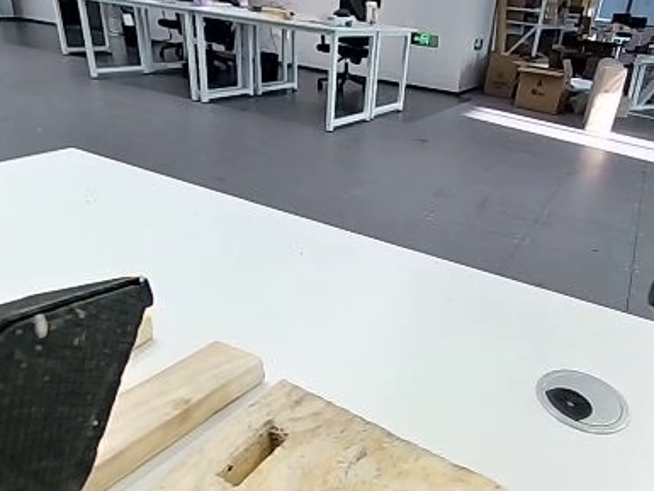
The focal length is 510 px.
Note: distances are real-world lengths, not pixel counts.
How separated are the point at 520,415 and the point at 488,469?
0.05 m

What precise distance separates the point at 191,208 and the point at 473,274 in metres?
0.30

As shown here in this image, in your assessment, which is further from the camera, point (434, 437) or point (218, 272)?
point (218, 272)

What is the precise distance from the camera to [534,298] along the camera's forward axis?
421mm

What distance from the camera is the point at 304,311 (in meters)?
0.40

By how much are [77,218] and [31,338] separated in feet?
1.68

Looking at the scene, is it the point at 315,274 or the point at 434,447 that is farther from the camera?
the point at 315,274

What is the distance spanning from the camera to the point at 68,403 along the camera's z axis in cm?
7.9

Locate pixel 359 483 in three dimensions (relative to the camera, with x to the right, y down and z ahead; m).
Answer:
(0.014, 0.106, 0.226)

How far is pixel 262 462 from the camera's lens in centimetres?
25.7

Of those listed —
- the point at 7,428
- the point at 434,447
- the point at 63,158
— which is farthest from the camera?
the point at 63,158

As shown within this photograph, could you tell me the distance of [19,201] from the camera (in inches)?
22.59

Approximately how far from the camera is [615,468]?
0.862 feet

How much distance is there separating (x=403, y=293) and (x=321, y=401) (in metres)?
0.17

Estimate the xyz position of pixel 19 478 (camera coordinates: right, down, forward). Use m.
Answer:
(-0.039, 0.030, 0.071)

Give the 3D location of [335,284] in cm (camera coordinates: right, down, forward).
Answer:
(0.8, 3.3, 43.5)

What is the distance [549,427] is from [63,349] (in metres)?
0.29

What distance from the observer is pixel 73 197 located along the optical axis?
0.58 metres

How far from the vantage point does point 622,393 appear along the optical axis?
316 mm

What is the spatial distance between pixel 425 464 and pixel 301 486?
5.7cm

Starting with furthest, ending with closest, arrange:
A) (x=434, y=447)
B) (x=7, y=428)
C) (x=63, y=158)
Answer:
(x=63, y=158), (x=434, y=447), (x=7, y=428)

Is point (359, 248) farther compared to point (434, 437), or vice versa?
point (359, 248)

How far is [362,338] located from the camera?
0.37 m
